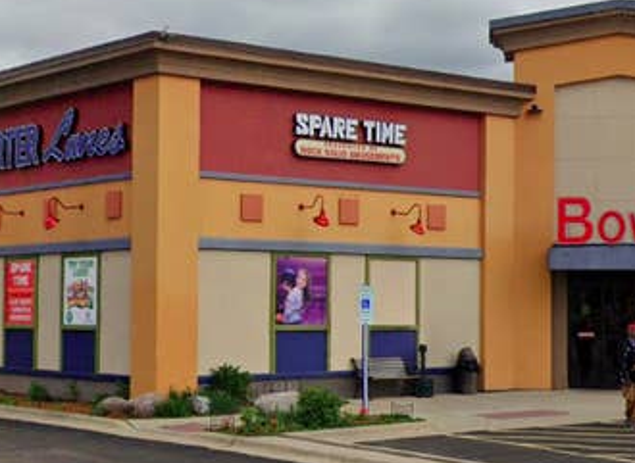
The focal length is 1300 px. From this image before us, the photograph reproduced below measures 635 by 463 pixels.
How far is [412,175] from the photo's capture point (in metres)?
28.4

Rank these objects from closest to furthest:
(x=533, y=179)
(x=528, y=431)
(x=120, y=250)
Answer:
(x=528, y=431), (x=120, y=250), (x=533, y=179)

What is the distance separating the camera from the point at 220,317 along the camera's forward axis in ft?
82.9

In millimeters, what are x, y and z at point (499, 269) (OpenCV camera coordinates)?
(4143, 876, 29488)

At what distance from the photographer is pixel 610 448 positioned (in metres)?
19.3

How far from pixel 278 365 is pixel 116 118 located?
19.3ft

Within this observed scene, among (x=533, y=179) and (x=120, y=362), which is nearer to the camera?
(x=120, y=362)

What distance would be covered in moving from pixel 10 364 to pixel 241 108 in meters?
7.91

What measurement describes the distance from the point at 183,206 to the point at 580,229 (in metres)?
9.95

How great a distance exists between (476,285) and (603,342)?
331cm

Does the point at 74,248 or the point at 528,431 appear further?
the point at 74,248

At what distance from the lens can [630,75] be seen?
97.5 feet

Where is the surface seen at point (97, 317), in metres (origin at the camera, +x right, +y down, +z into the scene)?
(-4.39, 1.73, 26.12)

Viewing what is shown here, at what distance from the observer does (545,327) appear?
29.9 meters

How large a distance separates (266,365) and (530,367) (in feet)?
22.9

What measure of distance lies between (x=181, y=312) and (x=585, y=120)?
36.4 feet

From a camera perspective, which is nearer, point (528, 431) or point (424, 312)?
point (528, 431)

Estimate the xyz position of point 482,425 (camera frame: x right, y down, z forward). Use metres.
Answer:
(2.83, 3.34, 22.26)

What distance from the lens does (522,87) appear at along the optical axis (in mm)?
29996

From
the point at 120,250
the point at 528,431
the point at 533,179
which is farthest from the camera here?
the point at 533,179

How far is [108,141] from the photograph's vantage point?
26.0 m

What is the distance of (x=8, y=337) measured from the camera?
28.8m

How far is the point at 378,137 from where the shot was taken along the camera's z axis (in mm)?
27731
